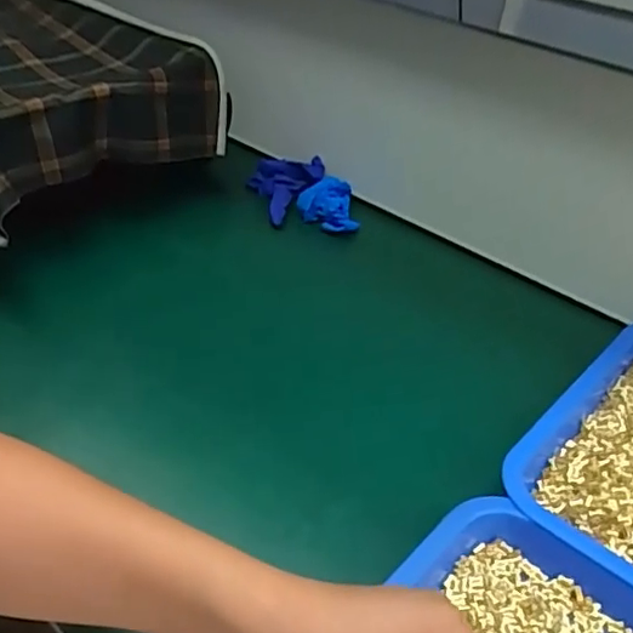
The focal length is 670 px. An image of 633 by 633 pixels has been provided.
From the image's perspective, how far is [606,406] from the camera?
0.57 m

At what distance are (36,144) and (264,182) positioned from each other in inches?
11.17

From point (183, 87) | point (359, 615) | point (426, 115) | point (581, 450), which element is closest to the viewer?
point (359, 615)

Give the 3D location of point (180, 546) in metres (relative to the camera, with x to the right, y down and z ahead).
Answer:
(-0.069, 0.117, 0.331)

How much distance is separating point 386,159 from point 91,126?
0.40 metres

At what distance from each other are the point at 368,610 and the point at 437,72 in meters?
0.66

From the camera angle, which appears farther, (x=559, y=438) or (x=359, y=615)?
(x=559, y=438)

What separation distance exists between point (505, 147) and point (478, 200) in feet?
0.28

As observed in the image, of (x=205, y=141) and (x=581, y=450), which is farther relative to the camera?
(x=205, y=141)

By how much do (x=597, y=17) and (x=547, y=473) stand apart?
5.379ft

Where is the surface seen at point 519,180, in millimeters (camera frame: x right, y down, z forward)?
(256, -170, 879)

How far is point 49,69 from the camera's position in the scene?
762 millimetres

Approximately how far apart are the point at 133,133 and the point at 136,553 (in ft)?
1.69

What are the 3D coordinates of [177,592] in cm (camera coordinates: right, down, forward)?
(-6.8, 13.5, 31.7)

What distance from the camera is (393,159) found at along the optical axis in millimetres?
920

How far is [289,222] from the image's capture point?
80.7 centimetres

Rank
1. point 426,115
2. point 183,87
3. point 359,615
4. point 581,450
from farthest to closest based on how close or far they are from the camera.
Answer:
1. point 426,115
2. point 183,87
3. point 581,450
4. point 359,615

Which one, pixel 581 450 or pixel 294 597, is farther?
pixel 581 450

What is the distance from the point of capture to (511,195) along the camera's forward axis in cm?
89.8

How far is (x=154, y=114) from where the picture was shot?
71.0cm

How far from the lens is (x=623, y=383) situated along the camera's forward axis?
0.59m

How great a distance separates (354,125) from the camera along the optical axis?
2.979 ft

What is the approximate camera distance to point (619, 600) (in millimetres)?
426
